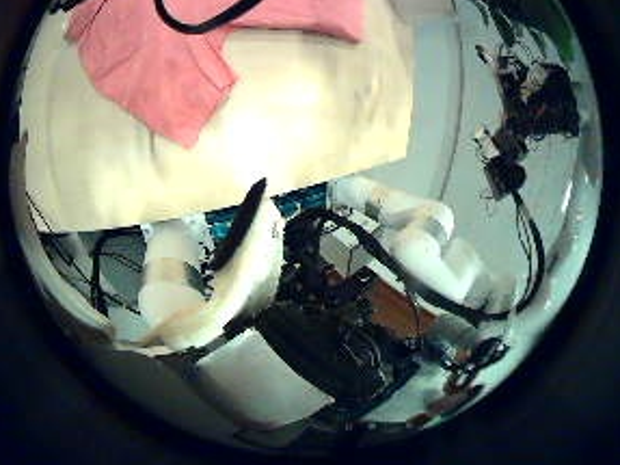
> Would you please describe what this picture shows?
A fisheye view shows fabric on a pale work surface, with white robotic arm parts, dark cables and electronic equipment around it.
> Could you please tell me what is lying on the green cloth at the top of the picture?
The cloth at the top is pink rather than green, and a dark cable-like strip lies across it.
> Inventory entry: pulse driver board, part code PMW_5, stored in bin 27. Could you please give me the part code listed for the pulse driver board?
PMW_5
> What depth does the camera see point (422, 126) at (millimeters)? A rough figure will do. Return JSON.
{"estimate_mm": 760}
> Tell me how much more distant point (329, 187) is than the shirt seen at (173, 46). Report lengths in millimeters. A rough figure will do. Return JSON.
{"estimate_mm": 391}
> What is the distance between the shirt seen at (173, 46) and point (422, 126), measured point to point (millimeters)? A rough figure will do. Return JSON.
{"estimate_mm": 1216}
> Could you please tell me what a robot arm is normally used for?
A robot arm is normally used to grip, lift and move objects.
